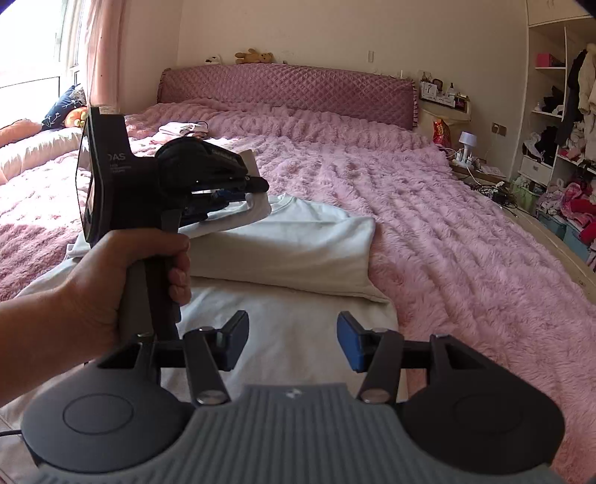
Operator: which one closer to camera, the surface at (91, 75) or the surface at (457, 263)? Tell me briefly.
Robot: It looks like the surface at (457, 263) is nearer.
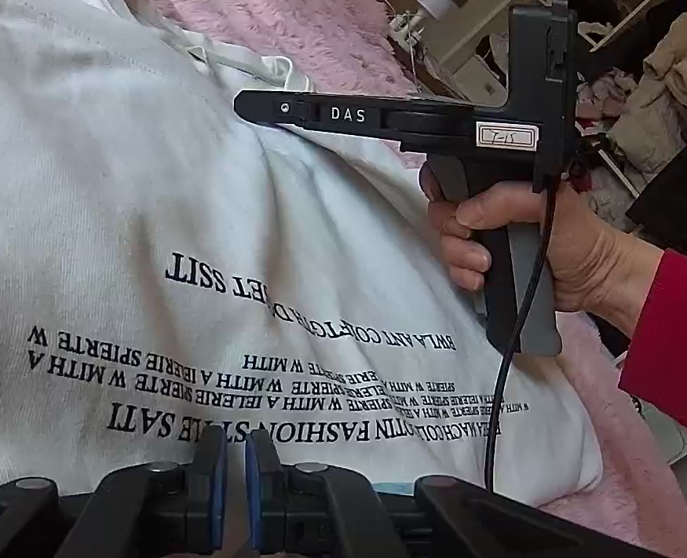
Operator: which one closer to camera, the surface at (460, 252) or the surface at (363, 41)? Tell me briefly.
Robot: It looks like the surface at (460, 252) is nearer.
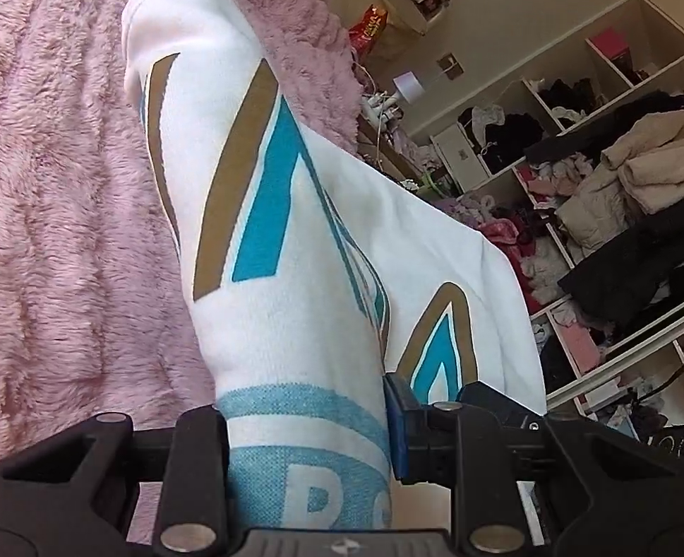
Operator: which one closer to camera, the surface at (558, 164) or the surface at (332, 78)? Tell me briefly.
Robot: It looks like the surface at (332, 78) is nearer.
